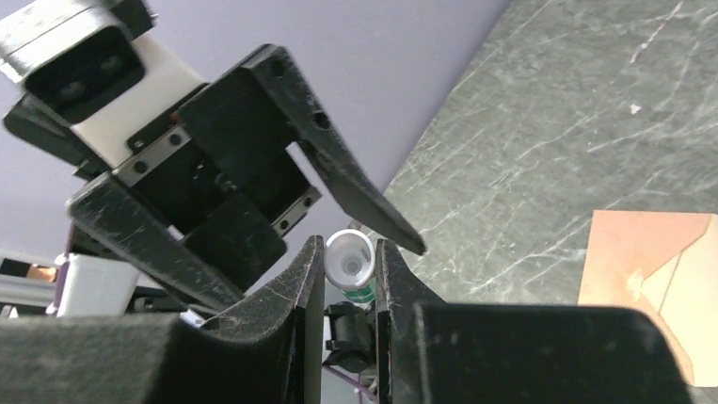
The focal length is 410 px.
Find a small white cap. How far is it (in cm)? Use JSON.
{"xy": [349, 262], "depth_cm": 14.1}
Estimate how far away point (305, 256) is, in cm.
12.1
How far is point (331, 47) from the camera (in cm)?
67.0
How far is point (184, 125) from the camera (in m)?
0.190
